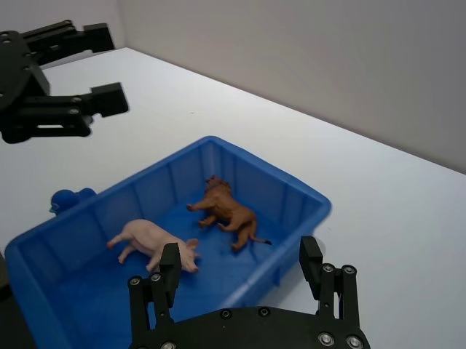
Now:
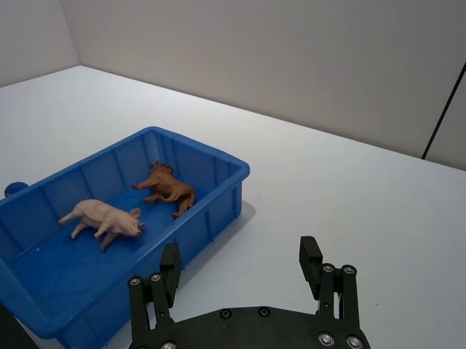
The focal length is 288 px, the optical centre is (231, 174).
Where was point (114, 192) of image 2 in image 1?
[165, 208]
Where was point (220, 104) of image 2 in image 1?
[278, 105]
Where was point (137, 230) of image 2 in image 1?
[194, 266]
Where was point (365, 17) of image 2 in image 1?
out of view
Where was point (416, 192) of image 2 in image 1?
out of view
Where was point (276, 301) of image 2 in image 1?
out of view
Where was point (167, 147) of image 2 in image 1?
[227, 162]
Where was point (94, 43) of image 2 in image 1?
[143, 26]
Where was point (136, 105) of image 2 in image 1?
[185, 100]
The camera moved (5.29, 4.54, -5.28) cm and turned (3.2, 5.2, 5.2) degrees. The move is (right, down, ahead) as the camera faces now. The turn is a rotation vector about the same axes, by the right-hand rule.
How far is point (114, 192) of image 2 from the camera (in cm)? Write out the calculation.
Same point in image 1: (165, 208)
Lens distortion: small
Without the rotation = (165, 208) rotated by (-3.2, -5.2, -5.2) degrees = (140, 233)
Disparity in y = 233 - 192 = 41 px
Pixels from centre = 233 - 174 = 59 px
Depth = (focal length * move down - pixels from centre * move ahead) / disparity = (288 * 4.54 - 59 * (-5.28)) / 41 = (1307.52 - (-311.52)) / 41 = 1619.04 / 41 = 39.5 cm
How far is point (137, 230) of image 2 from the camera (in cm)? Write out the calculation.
Same point in image 1: (194, 266)
Lens distortion: small
Without the rotation = (194, 266) rotated by (-3.2, -5.2, -5.2) degrees = (176, 290)
Disparity in y = 290 - 230 = 60 px
Pixels from centre = 290 - 174 = 116 px
Depth = (focal length * move down - pixels from centre * move ahead) / disparity = (288 * 4.54 - 116 * (-5.28)) / 60 = (1307.52 - (-612.48)) / 60 = 1920 / 60 = 32.0 cm
